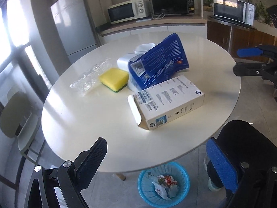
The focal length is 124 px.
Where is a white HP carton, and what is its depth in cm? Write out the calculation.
Position in the image: (166, 103)
Edges: (133, 114), (199, 89)
Span in the image = √((199 − 133)² + (114 − 89)²) = 71 px
Real span ≈ 12.3 cm
Distance = focal length × real span / span in the image = 124 × 12.3 / 71 = 21.5 cm
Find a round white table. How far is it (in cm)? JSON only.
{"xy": [90, 125], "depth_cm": 23.0}
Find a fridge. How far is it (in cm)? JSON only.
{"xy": [74, 22], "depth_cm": 88.8}
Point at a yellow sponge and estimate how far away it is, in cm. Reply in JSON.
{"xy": [114, 79], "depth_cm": 28.8}
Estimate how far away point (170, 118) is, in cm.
20.4
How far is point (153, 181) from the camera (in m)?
0.625
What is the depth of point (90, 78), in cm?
30.9
